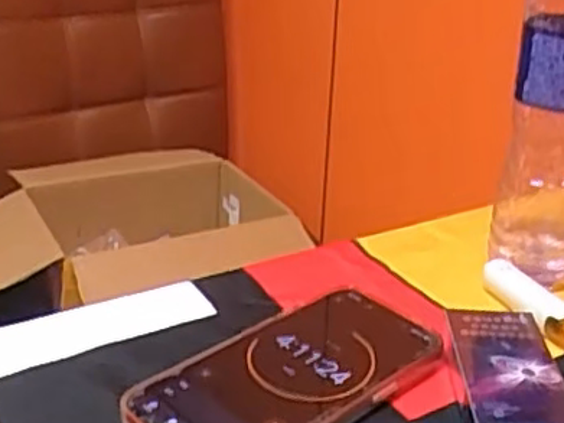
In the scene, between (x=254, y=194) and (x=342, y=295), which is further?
(x=254, y=194)

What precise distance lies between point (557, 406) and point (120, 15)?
3.374ft

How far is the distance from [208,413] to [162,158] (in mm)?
830

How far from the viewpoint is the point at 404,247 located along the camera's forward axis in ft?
1.962

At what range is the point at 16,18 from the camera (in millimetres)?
1176

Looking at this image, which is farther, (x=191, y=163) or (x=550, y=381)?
(x=191, y=163)

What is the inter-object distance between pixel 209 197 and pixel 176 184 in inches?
2.10

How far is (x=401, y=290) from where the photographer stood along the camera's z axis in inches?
21.09

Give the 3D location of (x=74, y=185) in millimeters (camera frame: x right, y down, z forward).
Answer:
(-275, -35, 1115)

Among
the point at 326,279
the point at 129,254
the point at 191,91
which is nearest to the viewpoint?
the point at 326,279

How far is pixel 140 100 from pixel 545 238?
2.850 feet

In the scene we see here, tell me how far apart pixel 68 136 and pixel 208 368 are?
903 millimetres

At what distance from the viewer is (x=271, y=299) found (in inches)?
20.36

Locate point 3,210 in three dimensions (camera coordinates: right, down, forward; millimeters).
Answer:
(-341, -2, 1031)

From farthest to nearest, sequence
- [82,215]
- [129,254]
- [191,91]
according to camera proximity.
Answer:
1. [191,91]
2. [82,215]
3. [129,254]

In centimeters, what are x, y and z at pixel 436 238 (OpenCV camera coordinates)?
(11.1, 2.0, 60.3)

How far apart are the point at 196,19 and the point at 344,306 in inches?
36.54

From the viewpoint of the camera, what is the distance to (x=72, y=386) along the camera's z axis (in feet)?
1.430

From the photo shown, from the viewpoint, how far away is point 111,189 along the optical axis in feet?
3.684

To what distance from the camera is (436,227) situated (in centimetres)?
62.1

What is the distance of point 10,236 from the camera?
998 mm

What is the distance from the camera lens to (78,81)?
49.23 inches

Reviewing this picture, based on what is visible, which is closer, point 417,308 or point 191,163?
point 417,308
